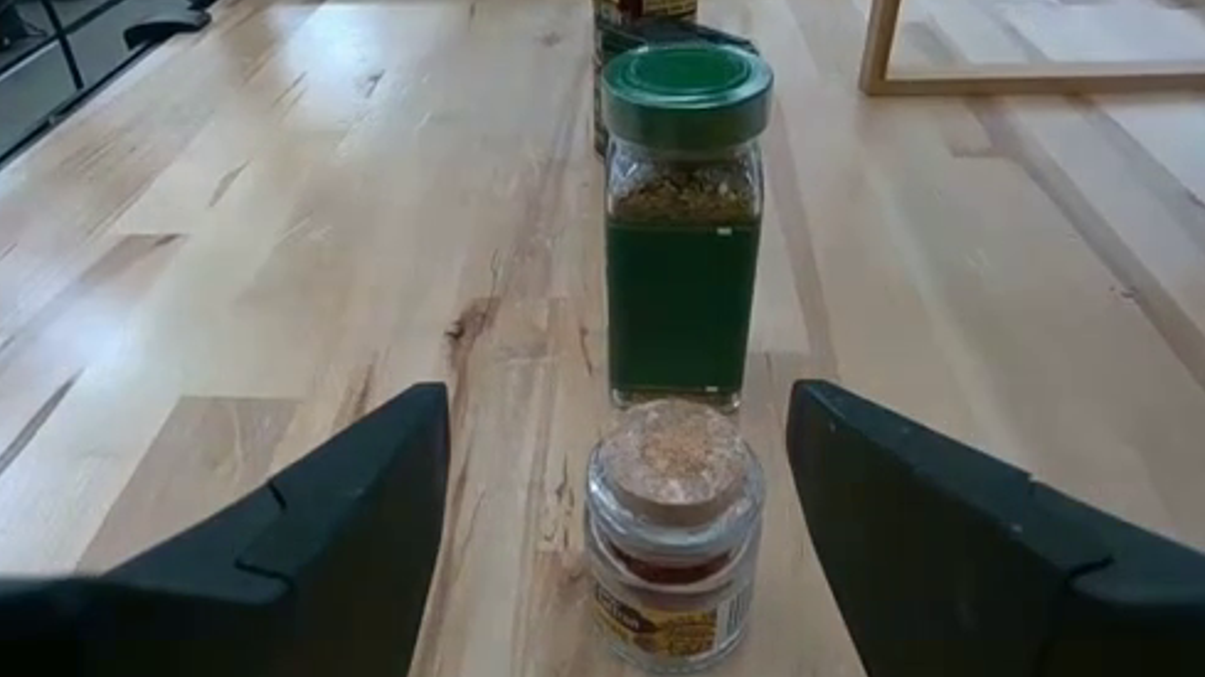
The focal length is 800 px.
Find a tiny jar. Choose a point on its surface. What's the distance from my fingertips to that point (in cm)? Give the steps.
Where the fingertips would meet: pixel (622, 429), depth ≈ 10.9 cm
Tiny jar: pixel (673, 530), depth ≈ 16.8 cm
Forward = object depth - fingertip depth = 16.8 - 10.9 = 5.9 cm
Right of the fingertips ≈ 1.7 cm
Down from the fingertips ≈ 3.1 cm
Straight-line distance = sqrt(forward^2 + right^2 + down^2) = sqrt(5.9^2 + 1.7^2 + 3.1^2) = 6.9 cm
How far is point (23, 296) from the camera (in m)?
0.341
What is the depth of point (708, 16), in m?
0.556
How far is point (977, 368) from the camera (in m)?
0.263
